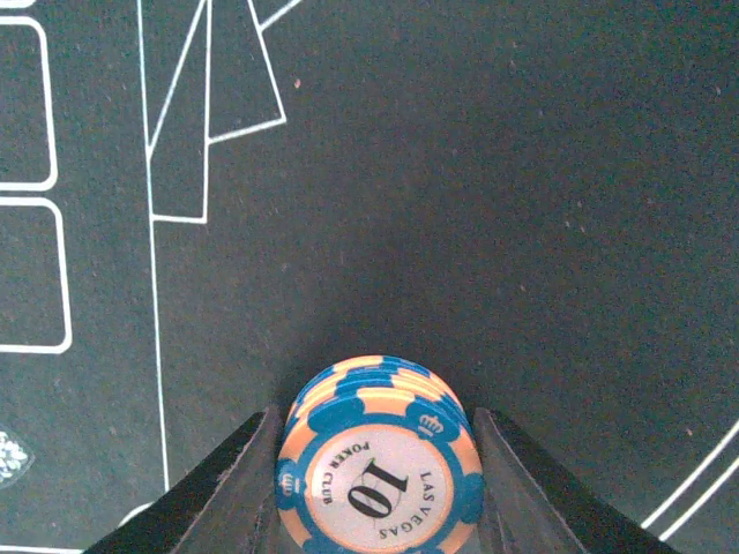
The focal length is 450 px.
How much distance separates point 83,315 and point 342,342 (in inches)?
2.22

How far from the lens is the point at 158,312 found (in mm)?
96

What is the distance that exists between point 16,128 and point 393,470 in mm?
101

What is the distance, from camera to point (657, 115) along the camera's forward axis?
86mm

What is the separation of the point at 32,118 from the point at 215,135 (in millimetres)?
38

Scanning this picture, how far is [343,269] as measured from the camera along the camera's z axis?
0.093 meters

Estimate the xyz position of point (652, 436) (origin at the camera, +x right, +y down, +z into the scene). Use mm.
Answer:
(62, 34, 96)

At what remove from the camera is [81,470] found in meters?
0.103

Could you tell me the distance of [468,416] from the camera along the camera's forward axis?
0.097 metres

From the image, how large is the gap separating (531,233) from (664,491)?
0.065 m

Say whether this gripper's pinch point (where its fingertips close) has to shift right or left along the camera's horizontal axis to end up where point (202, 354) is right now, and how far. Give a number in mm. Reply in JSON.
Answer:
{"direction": "left", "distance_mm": 38}

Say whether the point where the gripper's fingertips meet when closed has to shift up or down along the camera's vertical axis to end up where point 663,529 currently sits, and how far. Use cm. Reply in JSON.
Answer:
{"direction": "down", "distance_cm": 2.2}

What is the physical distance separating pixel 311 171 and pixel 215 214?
0.071ft

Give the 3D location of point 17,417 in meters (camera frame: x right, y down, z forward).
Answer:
(-0.079, 0.032, 0.102)

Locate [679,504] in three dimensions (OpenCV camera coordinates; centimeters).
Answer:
(6.9, 5.0, 9.8)

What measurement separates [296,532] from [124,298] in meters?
0.059

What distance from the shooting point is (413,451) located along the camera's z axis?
0.261ft

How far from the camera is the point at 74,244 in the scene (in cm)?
9.5

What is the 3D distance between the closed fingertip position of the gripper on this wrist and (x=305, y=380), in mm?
19

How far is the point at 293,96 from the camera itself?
88mm

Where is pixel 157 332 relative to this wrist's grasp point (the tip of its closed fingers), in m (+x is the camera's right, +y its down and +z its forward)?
(-0.047, -0.022, 0.001)

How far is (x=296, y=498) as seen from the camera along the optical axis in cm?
8.3
